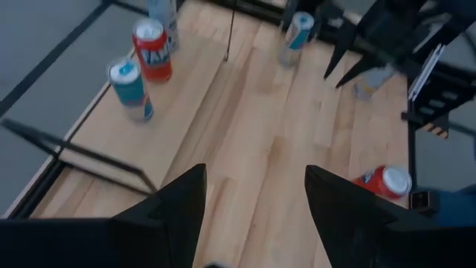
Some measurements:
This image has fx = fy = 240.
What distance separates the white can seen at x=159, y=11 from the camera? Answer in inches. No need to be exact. ~19 in
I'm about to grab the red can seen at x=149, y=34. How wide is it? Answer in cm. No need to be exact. ~6 cm
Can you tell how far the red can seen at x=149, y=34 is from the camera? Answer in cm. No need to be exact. ~44 cm
